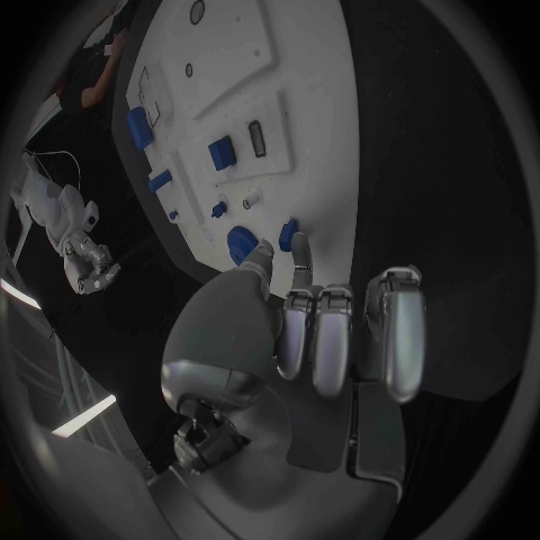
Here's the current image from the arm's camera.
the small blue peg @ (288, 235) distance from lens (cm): 13.5
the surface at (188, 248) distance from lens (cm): 36.7
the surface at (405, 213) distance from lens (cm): 8.5
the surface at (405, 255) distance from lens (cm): 10.1
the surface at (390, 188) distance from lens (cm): 8.3
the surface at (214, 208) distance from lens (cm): 18.6
